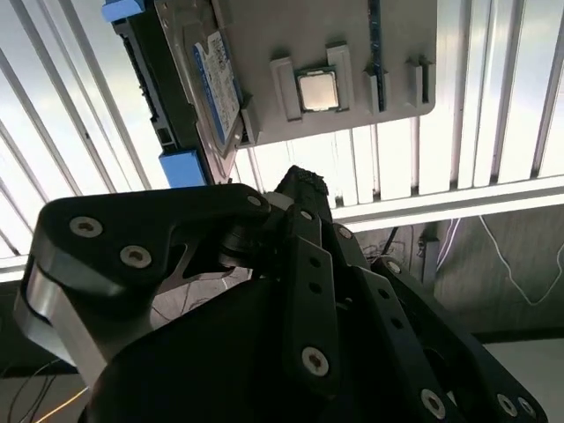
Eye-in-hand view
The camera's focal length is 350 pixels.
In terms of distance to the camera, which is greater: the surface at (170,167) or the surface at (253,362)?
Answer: surface at (170,167)
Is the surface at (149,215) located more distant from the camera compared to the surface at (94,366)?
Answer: Yes.
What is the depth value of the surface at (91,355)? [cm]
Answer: 6.4
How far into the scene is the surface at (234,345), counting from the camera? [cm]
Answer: 6.8
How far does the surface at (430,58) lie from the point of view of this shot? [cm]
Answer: 29.2
